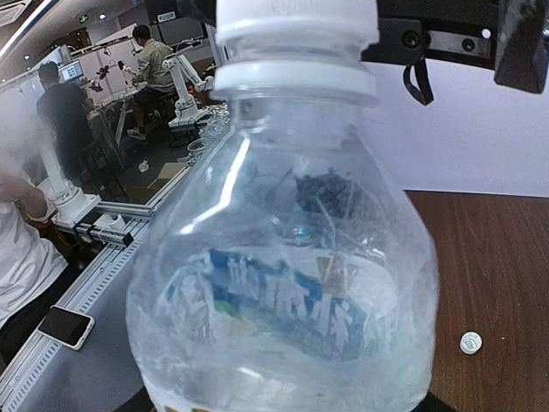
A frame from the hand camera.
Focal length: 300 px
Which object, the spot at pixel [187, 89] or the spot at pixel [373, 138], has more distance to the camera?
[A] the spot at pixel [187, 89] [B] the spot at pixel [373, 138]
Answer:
[A]
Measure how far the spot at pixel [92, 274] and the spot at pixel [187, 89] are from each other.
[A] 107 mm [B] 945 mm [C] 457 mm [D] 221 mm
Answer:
[B]
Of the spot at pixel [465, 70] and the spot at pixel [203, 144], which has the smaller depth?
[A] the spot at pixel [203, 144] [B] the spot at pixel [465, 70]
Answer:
[B]
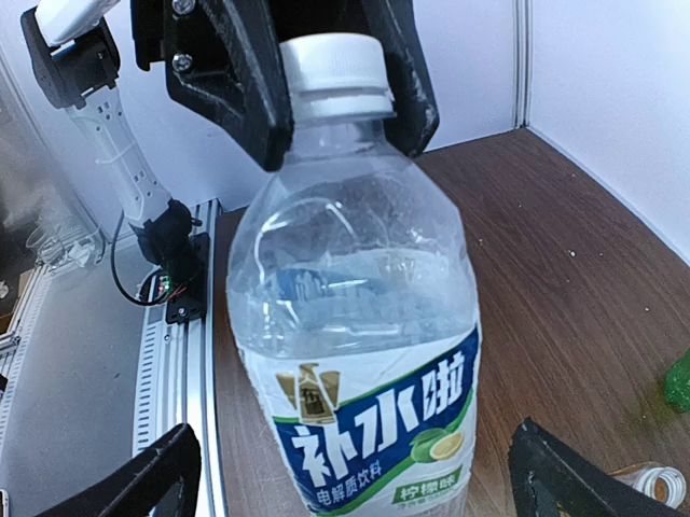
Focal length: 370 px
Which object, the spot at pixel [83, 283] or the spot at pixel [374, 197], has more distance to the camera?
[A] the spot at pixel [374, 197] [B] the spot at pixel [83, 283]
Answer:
[B]
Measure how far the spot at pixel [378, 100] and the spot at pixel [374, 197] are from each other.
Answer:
23 mm
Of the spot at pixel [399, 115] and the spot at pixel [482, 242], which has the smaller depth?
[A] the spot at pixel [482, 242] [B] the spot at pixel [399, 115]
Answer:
[B]
